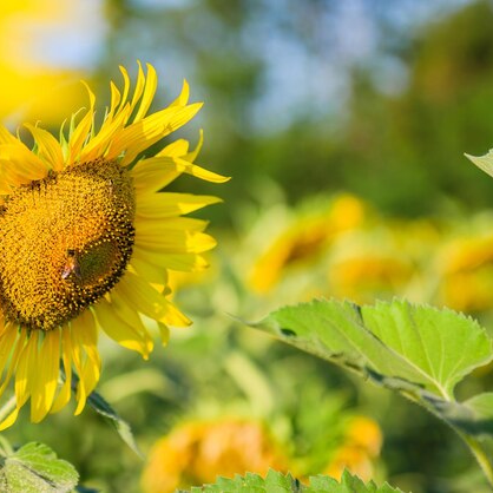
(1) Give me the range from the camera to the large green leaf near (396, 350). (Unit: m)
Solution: ~0.709 m
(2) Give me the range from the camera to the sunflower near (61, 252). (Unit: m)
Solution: ~0.732 m
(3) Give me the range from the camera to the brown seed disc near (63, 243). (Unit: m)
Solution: ~0.733 m
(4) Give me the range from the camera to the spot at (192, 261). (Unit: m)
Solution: ~0.753 m
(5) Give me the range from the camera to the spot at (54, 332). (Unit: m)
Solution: ~0.749 m
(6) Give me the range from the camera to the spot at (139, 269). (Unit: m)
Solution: ~0.764 m
